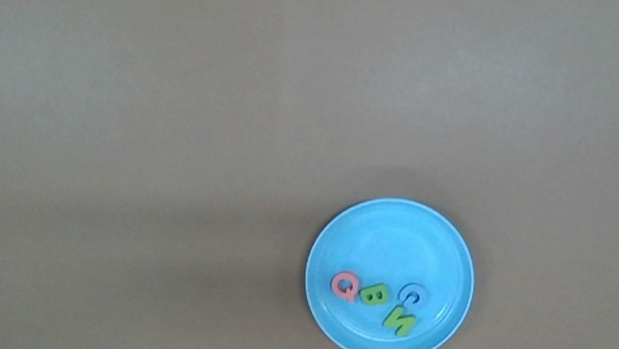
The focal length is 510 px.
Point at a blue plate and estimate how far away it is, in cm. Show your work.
Location: (390, 265)
Edge pixels: (306, 280), (474, 280)
Size in pixels = 474 - 306 = 168 px
True size ≈ 19.8 cm
Depth = focal length × true size / size in pixels = 510 × 19.8 / 168 = 60.1 cm
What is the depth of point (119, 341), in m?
0.633
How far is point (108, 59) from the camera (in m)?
0.591
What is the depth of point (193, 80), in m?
0.593
